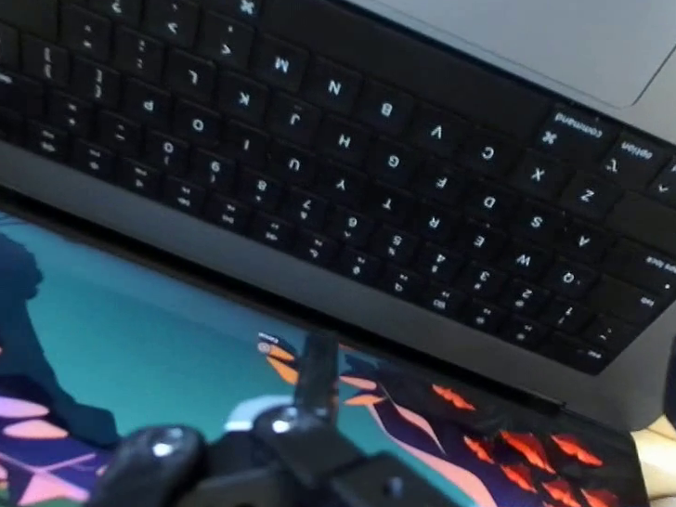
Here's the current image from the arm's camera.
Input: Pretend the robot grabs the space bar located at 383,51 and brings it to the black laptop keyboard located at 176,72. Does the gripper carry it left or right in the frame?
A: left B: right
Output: A
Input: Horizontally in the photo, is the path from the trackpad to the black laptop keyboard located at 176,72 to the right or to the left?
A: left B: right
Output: A
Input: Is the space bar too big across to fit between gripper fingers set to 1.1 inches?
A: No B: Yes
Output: A
